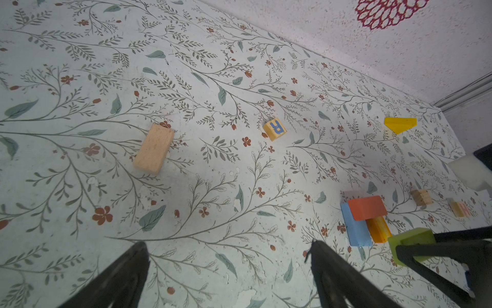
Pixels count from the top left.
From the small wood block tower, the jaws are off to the left as seen in the photo.
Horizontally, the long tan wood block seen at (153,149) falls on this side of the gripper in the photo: left
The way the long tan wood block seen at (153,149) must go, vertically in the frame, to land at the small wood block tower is down.
